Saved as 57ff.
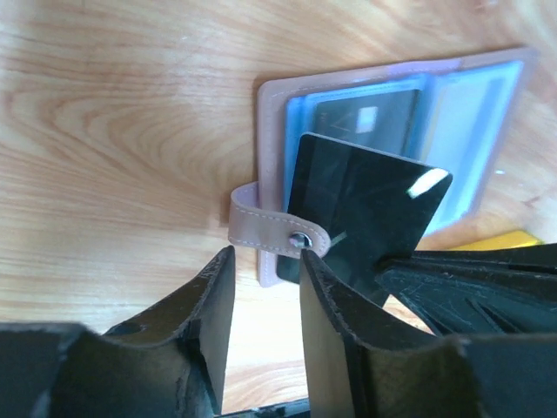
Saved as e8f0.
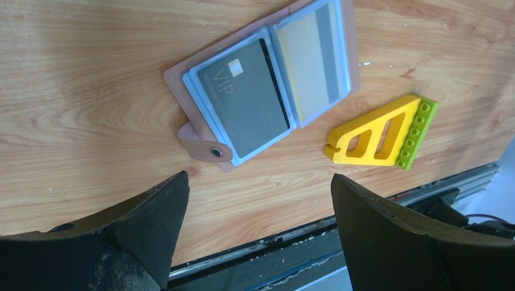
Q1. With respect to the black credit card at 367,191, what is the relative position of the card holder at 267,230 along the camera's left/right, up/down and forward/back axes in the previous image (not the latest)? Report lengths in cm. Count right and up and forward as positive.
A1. -3.9, -1.5, 0.4

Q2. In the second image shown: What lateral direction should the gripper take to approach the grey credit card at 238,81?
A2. left

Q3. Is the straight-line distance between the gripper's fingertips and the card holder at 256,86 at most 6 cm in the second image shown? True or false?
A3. False.

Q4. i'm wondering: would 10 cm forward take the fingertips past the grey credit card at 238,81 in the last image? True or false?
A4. True.

